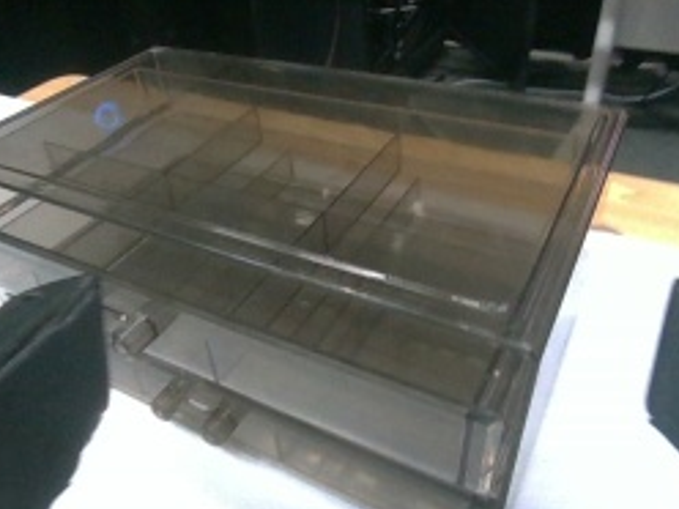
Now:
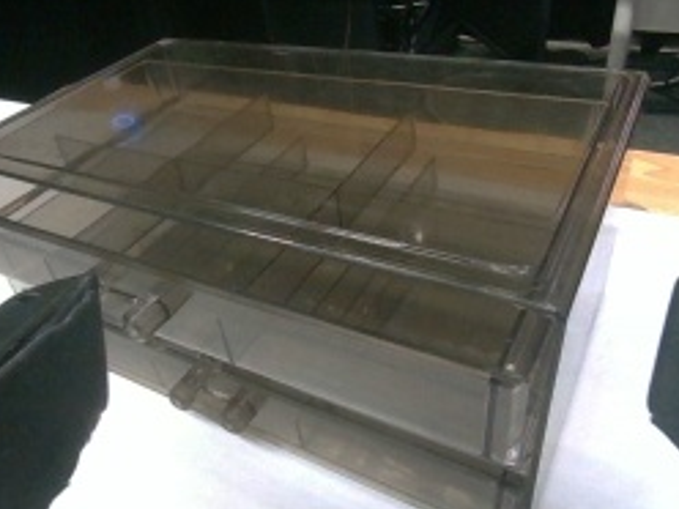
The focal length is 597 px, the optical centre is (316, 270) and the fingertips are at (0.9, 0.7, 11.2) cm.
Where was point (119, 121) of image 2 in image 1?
[105, 128]
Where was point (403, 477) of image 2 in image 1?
[376, 491]
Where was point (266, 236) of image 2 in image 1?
[249, 260]
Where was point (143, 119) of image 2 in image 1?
[130, 127]
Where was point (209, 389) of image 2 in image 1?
[190, 401]
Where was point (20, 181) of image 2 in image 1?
[5, 190]
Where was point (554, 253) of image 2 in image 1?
[531, 290]
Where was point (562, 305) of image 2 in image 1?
[537, 344]
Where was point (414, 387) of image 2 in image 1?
[393, 416]
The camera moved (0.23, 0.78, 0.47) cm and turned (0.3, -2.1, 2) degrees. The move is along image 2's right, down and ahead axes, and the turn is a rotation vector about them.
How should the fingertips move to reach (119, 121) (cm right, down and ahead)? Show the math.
Match in image 1: (105, 128)
Lens distortion: small
Corrected for the turn = (105, 128) rotated by (-0.3, 2.1, -2) degrees = (125, 140)
Parallax in y = 140 - 121 = 19 px
Pixels from centre = 140 - 270 = -130 px
Depth = (focal length × move down - pixels from centre × move ahead) / parallax = (597 × 0.78 - (-130) × 0.47) / 19 = (465.66 - (-61.1)) / 19 = 526.76 / 19 = 27.7 cm
Right of the camera = (x - centre x) × depth / focal length = (119 - 316) × 27.7 / 597 = -9.1 cm
Down from the camera = (y - centre y) × depth / focal length = (121 - 270) × 27.7 / 597 = -6.9 cm
From the fingertips = (right, down, depth) - fingertips = (-9.1, -6.9, 27.7) - (0.9, 0.7, 11.2) = (-10.0, -7.6, 16.5) cm
Would closing now pinch that exact spot? no
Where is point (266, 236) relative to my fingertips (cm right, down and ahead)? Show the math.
Match in image 1: (249, 260)
Lens distortion: small
Corrected for the turn = (249, 260) rotated by (-0.3, 2.1, -2) degrees = (271, 265)
Parallax in y = 265 - 236 = 29 px
Pixels from centre = 265 - 270 = -5 px
Depth = (focal length × move down - pixels from centre × move ahead) / parallax = (597 × 0.78 - (-5) × 0.47) / 29 = (465.66 - (-2.35)) / 29 = 468.01 / 29 = 16.1 cm
Right of the camera = (x - centre x) × depth / focal length = (266 - 316) × 16.1 / 597 = -1.3 cm
Down from the camera = (y - centre y) × depth / focal length = (236 - 270) × 16.1 / 597 = -0.9 cm
From the fingertips = (right, down, depth) - fingertips = (-1.3, -0.9, 16.1) - (0.9, 0.7, 11.2) = (-2.2, -1.6, 4.9) cm
Would closing now pinch that exact spot? no
